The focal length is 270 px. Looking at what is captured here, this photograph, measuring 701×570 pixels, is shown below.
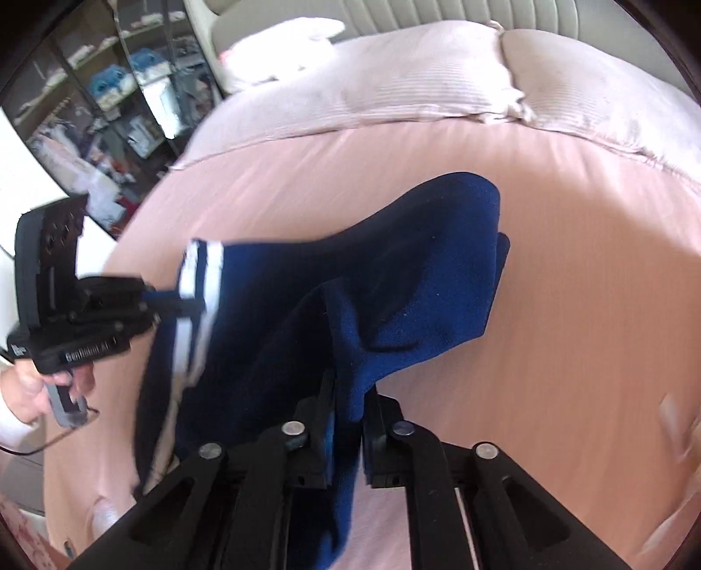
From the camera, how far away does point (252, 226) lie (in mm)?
345

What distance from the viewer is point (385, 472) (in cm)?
6.6

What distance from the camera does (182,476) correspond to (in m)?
0.052

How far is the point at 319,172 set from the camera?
0.351m

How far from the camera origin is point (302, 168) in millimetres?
373

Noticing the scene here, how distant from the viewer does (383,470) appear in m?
0.067

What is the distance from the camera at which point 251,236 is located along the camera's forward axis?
1.102 ft
